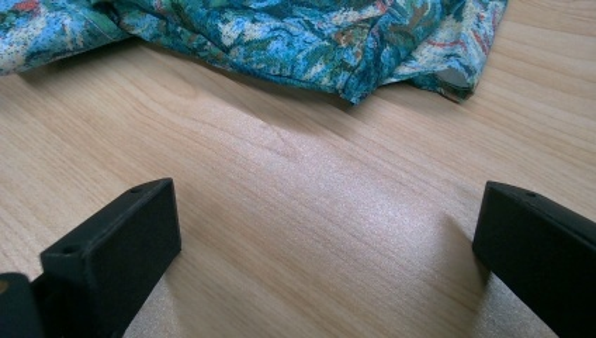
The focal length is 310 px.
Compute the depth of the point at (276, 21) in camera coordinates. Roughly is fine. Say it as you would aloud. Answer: One hundred twelve millimetres.
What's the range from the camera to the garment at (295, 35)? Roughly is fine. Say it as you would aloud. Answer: One hundred nine millimetres.
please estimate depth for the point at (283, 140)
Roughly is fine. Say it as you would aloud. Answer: One hundred sixteen millimetres.
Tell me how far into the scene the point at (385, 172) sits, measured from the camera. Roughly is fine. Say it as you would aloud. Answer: One hundred nine millimetres.
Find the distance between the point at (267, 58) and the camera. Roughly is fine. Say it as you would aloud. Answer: One hundred six millimetres.
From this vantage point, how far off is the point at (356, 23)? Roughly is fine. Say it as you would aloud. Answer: One hundred sixteen millimetres.
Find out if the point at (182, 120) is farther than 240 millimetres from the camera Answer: No.
